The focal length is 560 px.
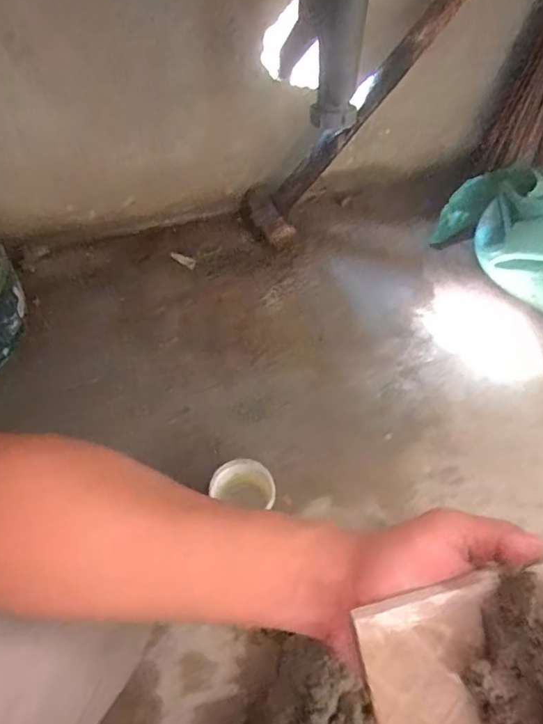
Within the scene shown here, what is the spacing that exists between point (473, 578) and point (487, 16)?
95.7 cm

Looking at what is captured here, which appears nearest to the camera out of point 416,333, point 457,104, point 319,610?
point 319,610

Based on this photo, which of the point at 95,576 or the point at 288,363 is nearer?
the point at 95,576

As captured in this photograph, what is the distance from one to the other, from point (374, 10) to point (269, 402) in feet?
2.019

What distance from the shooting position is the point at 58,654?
1.152 ft

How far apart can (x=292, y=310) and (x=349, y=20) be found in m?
0.477

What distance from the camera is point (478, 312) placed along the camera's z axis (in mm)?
942

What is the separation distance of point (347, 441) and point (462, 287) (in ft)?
1.240

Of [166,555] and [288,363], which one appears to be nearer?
[166,555]

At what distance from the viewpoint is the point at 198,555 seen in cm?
31.1

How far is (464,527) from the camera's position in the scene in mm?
294

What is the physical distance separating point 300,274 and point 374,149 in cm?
30.6

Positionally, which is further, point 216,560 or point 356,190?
point 356,190

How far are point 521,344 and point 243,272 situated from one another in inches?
19.51

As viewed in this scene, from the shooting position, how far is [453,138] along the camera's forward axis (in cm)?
108.2

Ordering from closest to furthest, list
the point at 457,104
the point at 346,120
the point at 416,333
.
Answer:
1. the point at 346,120
2. the point at 416,333
3. the point at 457,104

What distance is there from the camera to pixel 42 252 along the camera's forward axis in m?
1.007

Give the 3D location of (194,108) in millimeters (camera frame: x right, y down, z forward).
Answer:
(-128, -427, 938)

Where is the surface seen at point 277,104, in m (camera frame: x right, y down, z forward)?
(0.011, -0.449, 0.965)

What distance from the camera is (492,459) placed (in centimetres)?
77.7

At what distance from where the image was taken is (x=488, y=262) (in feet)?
2.958

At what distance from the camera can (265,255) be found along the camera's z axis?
101.6 centimetres

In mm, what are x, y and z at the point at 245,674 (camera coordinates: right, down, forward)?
(-28, 351, 631)
